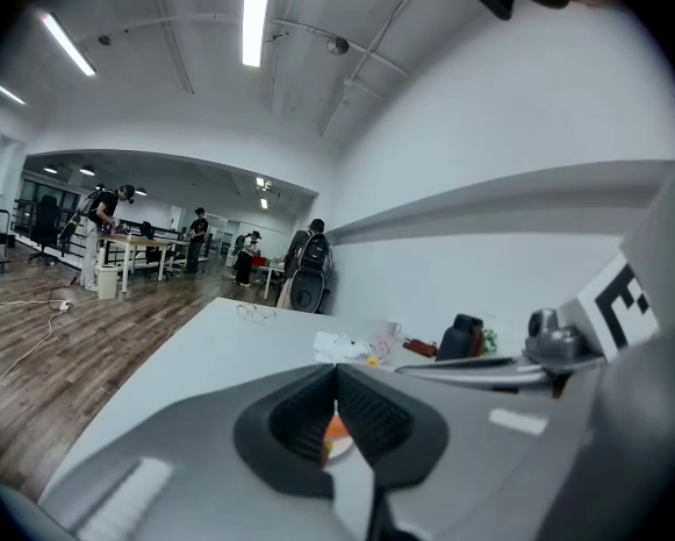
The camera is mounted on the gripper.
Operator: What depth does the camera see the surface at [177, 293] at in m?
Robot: Depth: 1.97 meters.
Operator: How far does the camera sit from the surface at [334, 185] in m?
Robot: 2.45 meters.
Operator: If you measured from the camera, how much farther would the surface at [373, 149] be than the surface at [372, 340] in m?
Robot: By about 0.85 meters.
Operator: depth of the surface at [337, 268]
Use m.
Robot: That's 2.07 meters.
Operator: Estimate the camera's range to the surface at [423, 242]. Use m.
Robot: It's 1.01 meters away.
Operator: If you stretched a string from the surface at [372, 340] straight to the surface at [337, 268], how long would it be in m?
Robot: Around 1.42 meters.
